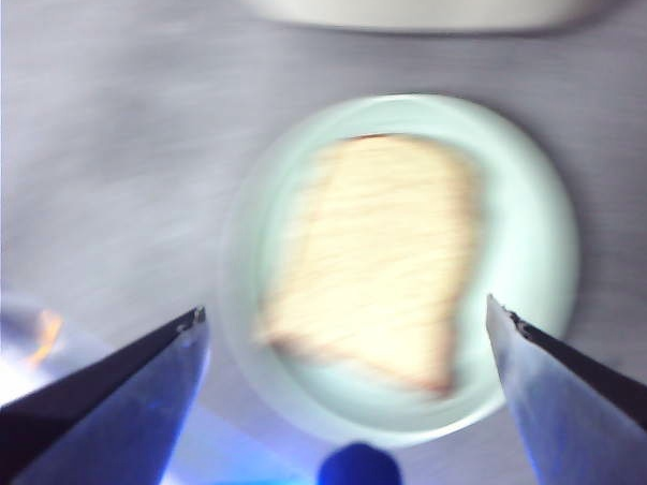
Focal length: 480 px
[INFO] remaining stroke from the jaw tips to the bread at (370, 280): 12.6 cm
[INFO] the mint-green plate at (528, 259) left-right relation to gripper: right
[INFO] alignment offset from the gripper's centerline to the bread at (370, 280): right: 1.1 cm / down: 5.4 cm
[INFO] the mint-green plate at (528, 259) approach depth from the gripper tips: 11.7 cm
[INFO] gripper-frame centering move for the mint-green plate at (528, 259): right: 9.4 cm / down: 3.6 cm
